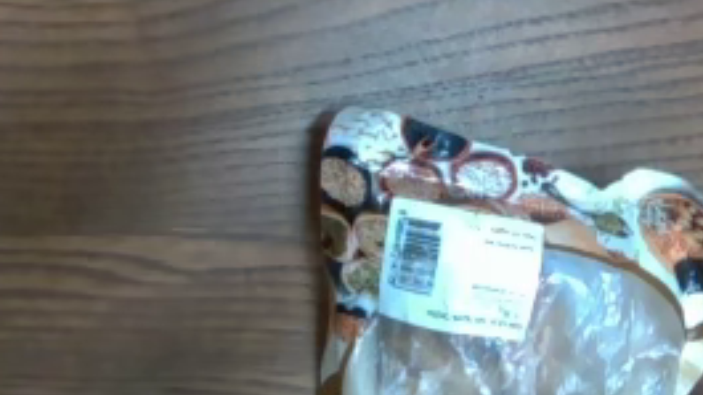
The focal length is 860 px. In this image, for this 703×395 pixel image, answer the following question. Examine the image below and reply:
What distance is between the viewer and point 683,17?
0.321 m

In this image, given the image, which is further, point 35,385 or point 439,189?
point 35,385

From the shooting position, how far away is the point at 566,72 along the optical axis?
1.043ft

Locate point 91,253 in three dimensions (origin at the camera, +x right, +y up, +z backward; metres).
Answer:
(-0.092, -0.020, -0.306)

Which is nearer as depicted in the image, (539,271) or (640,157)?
(539,271)

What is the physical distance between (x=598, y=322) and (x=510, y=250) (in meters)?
0.036

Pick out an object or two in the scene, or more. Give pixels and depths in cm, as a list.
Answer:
- white barcode label (454,266): 27.1 cm

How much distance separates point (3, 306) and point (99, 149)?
0.213 feet

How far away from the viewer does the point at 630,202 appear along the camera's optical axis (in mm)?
279

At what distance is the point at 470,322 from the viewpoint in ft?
0.901

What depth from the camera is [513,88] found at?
316mm

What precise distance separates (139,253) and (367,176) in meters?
0.091

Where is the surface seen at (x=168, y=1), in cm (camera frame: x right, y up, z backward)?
(-6.5, 6.9, -30.2)

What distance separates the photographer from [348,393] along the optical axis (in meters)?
0.295

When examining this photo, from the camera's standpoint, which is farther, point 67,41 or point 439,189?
point 67,41

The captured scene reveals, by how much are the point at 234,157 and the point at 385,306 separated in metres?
0.078

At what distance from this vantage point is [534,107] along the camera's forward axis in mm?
318

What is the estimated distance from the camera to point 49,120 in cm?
30.1
